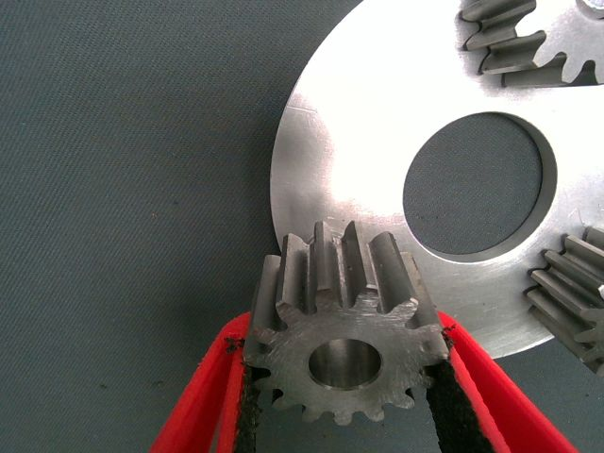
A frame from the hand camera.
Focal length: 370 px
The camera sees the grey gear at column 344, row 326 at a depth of 0.07 m.
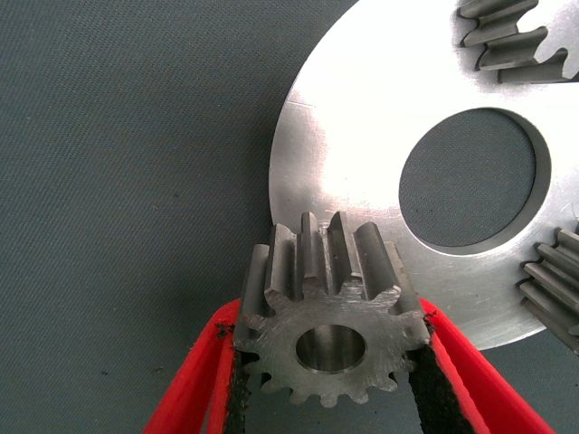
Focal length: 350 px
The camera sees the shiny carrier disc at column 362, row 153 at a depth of 0.11 m.
